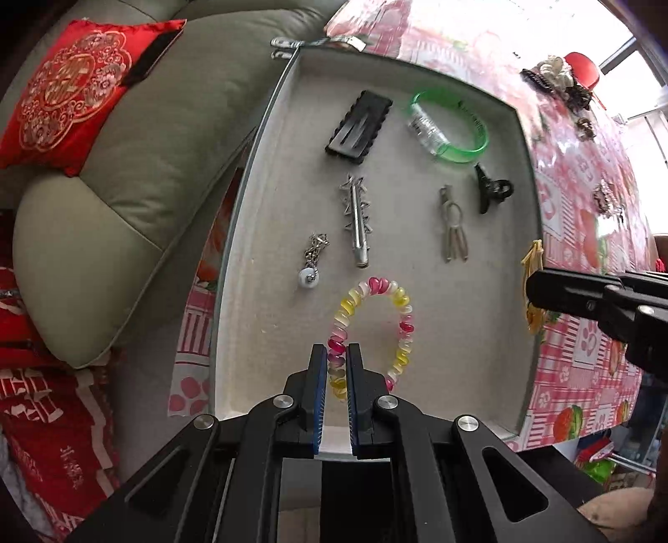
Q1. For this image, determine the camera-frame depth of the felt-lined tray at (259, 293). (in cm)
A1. 15.6

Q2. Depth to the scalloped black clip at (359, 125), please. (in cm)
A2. 16.6

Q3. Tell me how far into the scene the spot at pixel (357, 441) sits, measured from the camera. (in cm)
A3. 6.8

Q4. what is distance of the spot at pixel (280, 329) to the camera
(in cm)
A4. 15.5

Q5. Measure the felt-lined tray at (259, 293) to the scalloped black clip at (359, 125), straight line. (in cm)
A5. 14.1

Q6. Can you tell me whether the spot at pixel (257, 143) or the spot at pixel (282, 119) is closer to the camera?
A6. spot at pixel (257, 143)

